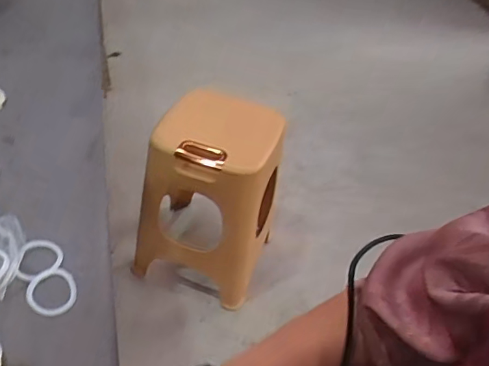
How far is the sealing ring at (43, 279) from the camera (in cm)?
56.7
